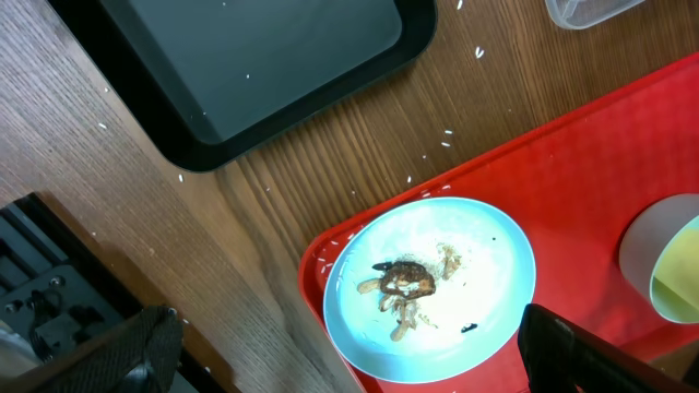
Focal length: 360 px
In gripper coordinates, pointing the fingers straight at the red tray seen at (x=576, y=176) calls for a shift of 194 millimetres right and 45 millimetres down.
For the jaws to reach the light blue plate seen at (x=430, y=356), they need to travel 76 millimetres right, 212 millimetres down and 165 millimetres forward.
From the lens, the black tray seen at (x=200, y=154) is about 243 millimetres away.
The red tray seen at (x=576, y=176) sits 289 millimetres from the gripper's fingertips.
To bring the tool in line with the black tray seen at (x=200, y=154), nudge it left.
